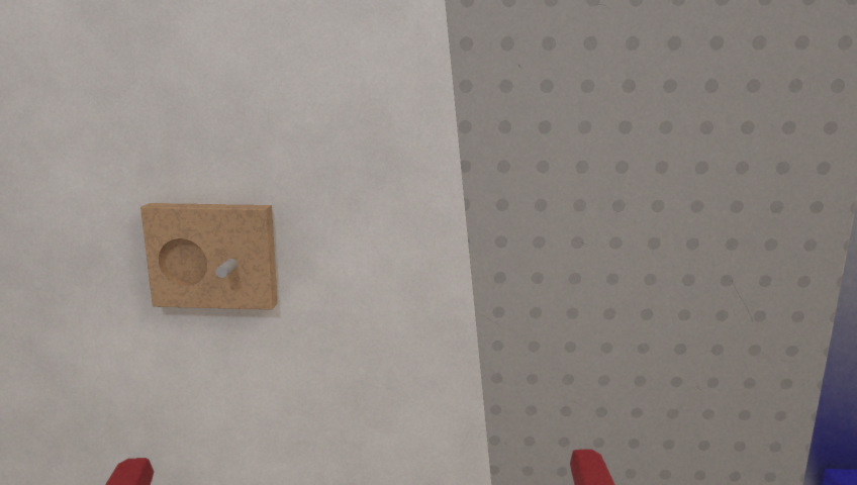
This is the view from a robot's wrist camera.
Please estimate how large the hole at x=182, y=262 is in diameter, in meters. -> 0.025
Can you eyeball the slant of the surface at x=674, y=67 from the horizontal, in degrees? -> 0
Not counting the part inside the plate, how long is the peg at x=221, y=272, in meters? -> 0.014
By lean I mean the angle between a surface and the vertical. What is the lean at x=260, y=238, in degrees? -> 90
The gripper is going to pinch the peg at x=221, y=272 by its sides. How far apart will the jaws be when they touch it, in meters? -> 0.005
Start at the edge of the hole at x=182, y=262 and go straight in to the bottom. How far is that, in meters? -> 0.006
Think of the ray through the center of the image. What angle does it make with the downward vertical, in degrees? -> 15
